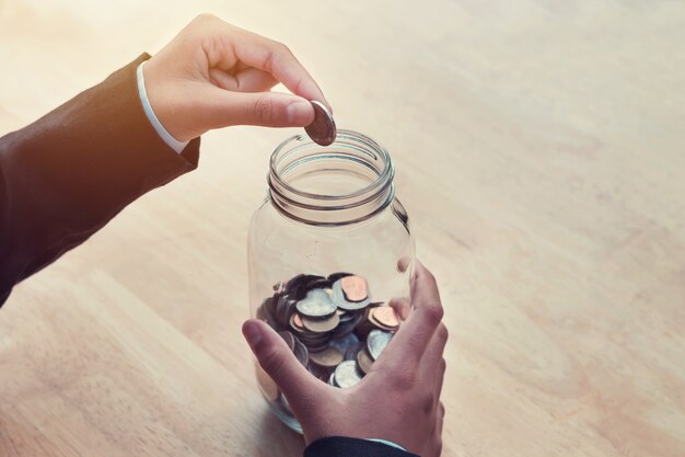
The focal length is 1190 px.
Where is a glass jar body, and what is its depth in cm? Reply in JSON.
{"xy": [325, 260], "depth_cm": 69.4}
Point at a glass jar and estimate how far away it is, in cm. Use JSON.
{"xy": [329, 258], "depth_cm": 69.2}
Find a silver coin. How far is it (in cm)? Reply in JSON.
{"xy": [322, 125], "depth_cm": 63.9}
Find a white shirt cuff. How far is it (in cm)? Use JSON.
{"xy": [153, 117], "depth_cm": 66.6}
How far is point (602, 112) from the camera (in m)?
0.87
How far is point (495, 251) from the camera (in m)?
0.76
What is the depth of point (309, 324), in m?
0.67
